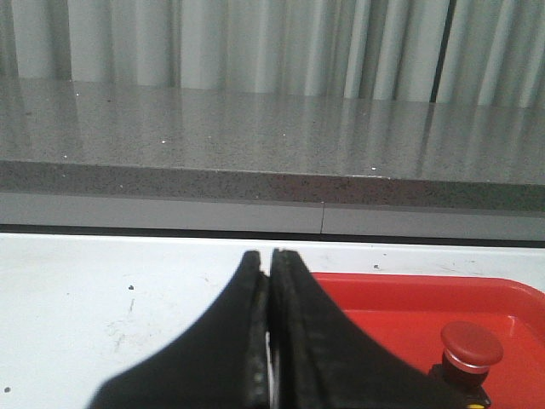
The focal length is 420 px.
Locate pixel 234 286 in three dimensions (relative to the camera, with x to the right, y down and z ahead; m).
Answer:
(-0.009, 0.024, 0.098)

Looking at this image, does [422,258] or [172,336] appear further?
[422,258]

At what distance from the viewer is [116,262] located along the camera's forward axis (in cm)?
47.8

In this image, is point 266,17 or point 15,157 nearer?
point 15,157

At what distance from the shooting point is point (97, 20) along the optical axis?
0.961m

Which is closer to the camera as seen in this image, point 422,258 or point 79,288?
point 79,288

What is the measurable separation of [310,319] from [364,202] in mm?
467

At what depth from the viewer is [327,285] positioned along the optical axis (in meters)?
0.415

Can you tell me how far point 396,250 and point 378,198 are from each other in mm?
74

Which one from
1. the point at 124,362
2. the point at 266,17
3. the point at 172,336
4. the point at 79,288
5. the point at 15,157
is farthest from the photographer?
the point at 266,17

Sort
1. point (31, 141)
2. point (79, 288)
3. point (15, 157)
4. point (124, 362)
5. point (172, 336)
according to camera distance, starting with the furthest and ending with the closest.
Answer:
point (31, 141) → point (15, 157) → point (79, 288) → point (172, 336) → point (124, 362)

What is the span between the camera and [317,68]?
97.0 centimetres

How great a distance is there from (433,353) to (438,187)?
0.227 meters

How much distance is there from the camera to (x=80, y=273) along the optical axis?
0.455 m

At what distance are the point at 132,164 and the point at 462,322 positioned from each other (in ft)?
1.291

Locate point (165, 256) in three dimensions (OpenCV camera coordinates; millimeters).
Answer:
(-127, 84, 496)

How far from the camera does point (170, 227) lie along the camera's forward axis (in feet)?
1.790

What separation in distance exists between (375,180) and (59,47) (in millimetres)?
864

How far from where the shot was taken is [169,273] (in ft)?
1.518

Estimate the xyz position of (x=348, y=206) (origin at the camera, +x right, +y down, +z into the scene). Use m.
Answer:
(0.098, 0.027, 0.543)

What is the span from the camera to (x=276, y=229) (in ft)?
1.831

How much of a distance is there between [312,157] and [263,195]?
10.2 centimetres

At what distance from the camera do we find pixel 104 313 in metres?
0.395
